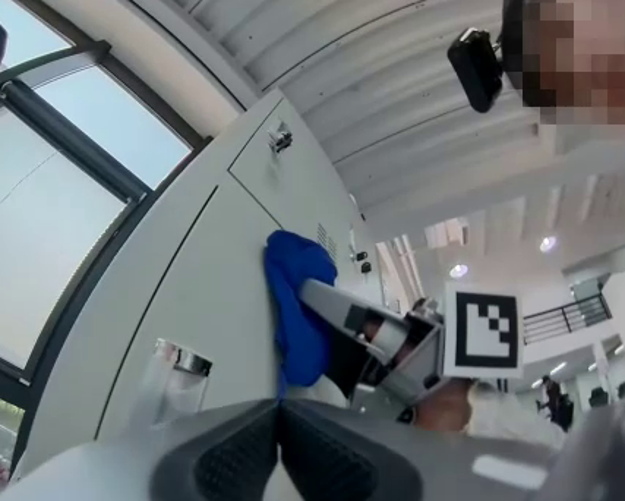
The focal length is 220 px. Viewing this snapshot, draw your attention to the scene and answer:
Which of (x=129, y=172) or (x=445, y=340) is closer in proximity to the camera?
(x=445, y=340)

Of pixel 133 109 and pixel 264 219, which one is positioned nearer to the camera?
pixel 264 219

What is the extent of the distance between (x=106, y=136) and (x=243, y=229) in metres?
1.124

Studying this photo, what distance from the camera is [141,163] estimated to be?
0.861 m

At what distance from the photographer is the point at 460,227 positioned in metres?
4.300

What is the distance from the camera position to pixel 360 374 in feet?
0.647

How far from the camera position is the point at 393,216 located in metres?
1.923

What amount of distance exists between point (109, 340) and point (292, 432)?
10.5 centimetres

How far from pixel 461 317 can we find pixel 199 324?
0.591 ft

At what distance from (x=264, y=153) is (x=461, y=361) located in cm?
32.4

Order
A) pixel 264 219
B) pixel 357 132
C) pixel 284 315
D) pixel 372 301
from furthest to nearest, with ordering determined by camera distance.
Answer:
pixel 357 132 → pixel 372 301 → pixel 264 219 → pixel 284 315

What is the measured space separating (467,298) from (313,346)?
13.4 cm

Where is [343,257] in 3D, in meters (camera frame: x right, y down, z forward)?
(0.063, 0.013, 0.456)

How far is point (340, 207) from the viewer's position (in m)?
0.566

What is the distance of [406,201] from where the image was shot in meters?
1.902

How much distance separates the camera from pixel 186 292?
132mm

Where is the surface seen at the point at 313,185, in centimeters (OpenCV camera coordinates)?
(0.5, -13.0, 44.5)

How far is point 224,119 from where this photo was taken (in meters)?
1.208

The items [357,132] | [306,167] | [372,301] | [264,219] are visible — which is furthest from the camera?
[357,132]

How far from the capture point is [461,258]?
4778 millimetres

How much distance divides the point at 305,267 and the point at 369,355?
0.352ft

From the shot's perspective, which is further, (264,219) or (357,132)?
(357,132)

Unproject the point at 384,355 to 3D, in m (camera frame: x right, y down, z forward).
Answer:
(0.058, 0.078, 0.157)
